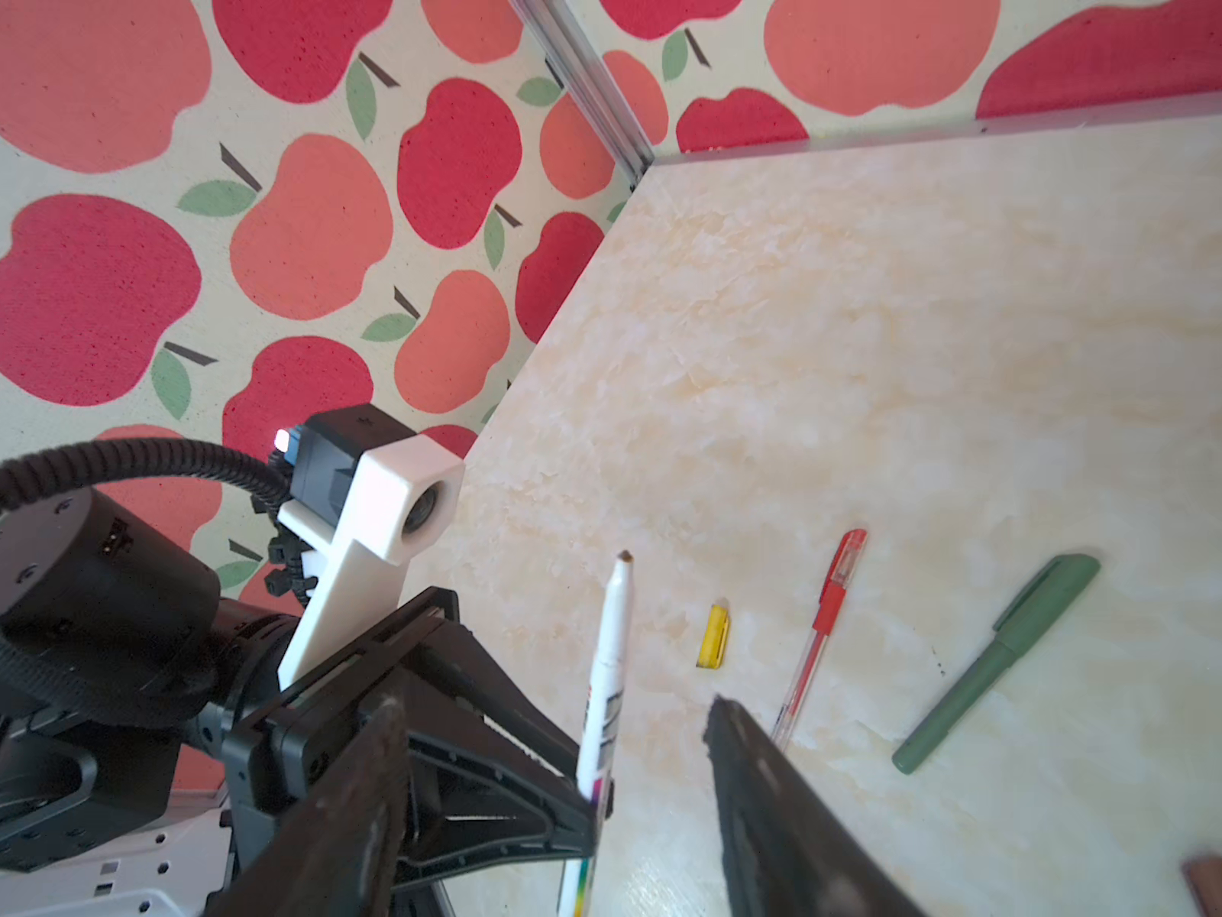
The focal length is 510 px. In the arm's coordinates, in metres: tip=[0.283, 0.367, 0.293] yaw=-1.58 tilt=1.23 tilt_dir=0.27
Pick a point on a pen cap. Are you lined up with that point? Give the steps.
Pen cap: pixel (1071, 571)
Going straight down, the gripper lands at: (883, 829)
Gap right in the image ≈ 0.124 m
Gap up in the image ≈ 0.095 m
Image right, in the arm's axes = (cos(yaw), sin(yaw)) = (cos(-1.58), sin(-1.58)) = (-0.009, -1.000)
Image up, in the arm's axes = (-sin(yaw), cos(yaw)) = (1.000, -0.009)
Move = gap right · image right + gap up · image up = 0.124 · (-0.009, -1.000) + 0.095 · (1.000, -0.009) = (0.094, -0.125) m
Goal = tip + move = (0.283, 0.367) + (0.094, -0.125) = (0.377, 0.242) m
Distance to move = √(0.094² + (-0.125)²) = 0.156 m
Lined up (within 0.02 m)? 0.156 ≥ 0.02, so no
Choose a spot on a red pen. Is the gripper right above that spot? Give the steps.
Red pen: pixel (842, 568)
Going straight down, the gripper lands at: (883, 829)
Gap right in the image ≈ 0.024 m (as if seen from straight overhead; perspective puts the point's pixel left of the landing spot)
Gap up in the image ≈ 0.128 m
Image right, in the arm's axes = (cos(yaw), sin(yaw)) = (cos(-1.58), sin(-1.58)) = (-0.009, -1.000)
Image up, in the arm's axes = (-sin(yaw), cos(yaw)) = (1.000, -0.009)
Move = gap right · image right + gap up · image up = 0.024 · (-0.009, -1.000) + 0.128 · (1.000, -0.009) = (0.128, -0.025) m
Goal = tip + move = (0.283, 0.367) + (0.128, -0.025) = (0.411, 0.342) m
Distance to move = √(0.128² + (-0.025)²) = 0.130 m
Lined up (within 0.02 m)? 0.130 ≥ 0.02, so no
